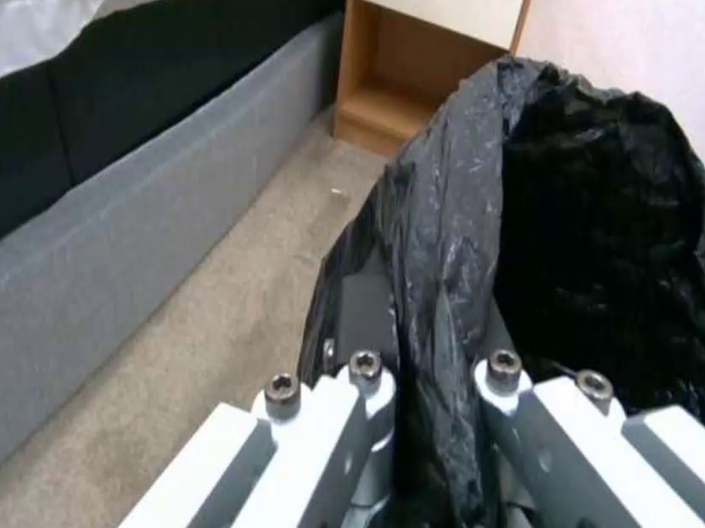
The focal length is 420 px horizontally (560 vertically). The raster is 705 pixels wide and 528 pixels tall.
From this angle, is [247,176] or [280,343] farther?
[247,176]

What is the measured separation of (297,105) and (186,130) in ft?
1.247

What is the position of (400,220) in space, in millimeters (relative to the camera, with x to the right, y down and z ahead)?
(14, -9, 118)

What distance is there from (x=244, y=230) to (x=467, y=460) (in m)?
0.755

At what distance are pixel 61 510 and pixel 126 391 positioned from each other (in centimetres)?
12.6

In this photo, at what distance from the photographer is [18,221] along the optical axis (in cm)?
43.6

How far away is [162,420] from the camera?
1.761 feet

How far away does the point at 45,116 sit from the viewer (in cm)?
43.6

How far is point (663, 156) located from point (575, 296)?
0.208 feet

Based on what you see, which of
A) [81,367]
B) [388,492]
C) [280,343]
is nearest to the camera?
[388,492]

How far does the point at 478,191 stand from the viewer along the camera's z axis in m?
0.115

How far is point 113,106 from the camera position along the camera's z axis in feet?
1.683

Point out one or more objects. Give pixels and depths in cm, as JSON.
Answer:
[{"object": "black bag", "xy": [608, 220], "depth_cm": 19.1}]

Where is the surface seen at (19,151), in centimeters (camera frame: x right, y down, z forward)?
(-32.9, -8.4, 41.9)

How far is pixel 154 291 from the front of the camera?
0.627 metres

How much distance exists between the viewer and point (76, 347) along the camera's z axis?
1.696 feet

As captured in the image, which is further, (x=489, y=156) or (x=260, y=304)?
(x=260, y=304)

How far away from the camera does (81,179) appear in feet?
1.633
